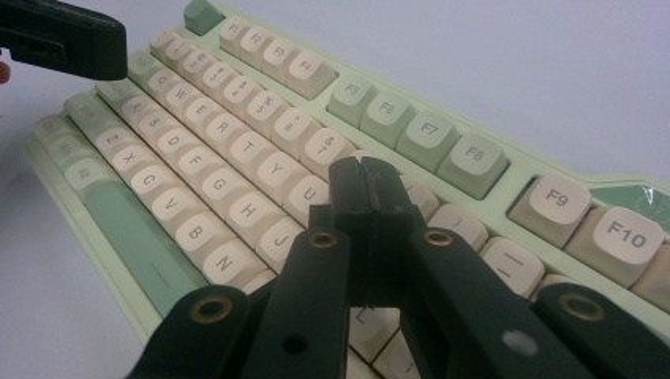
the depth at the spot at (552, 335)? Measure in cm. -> about 4.9 cm
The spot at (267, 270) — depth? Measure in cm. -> about 11.8 cm
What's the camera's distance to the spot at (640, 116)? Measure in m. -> about 0.158 m
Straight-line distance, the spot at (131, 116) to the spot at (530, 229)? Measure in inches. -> about 7.0 in
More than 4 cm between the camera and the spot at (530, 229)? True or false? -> true
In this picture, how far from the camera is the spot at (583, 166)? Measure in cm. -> about 14.9 cm
